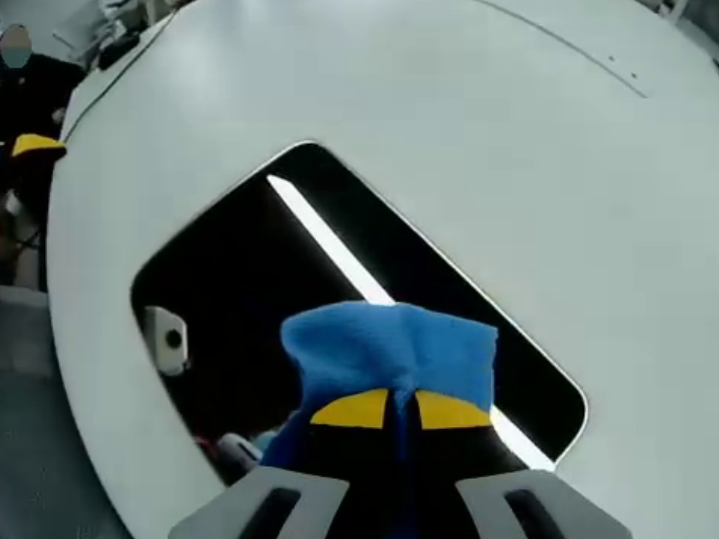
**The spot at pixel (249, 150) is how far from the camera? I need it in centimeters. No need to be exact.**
That's 20 centimeters.

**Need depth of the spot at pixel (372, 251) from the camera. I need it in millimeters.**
Maybe 159 millimeters.

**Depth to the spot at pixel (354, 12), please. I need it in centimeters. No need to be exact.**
28 centimeters from the camera.

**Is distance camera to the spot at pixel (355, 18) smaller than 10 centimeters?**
no

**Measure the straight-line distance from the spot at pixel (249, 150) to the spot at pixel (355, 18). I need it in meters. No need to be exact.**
Roughly 0.21 meters.

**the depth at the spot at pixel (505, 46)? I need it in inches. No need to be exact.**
Estimated at 9 inches.

